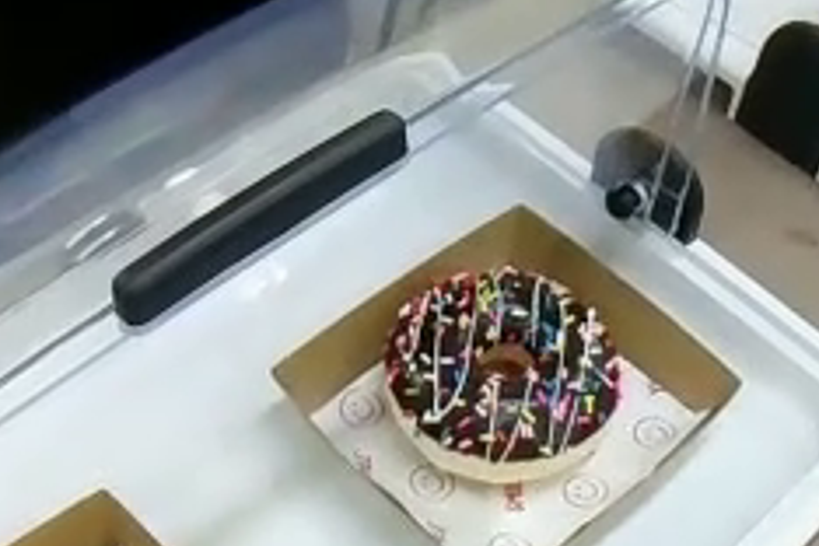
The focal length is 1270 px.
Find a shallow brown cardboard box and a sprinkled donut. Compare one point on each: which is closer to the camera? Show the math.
Shallow brown cardboard box: pixel (78, 537), depth ≈ 44.7 cm
Sprinkled donut: pixel (498, 355), depth ≈ 50.2 cm
Compare the depths: 44.7 < 50.2
Answer: shallow brown cardboard box
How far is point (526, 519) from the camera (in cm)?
48.7
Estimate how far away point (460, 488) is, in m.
0.493
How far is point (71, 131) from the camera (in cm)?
36.5
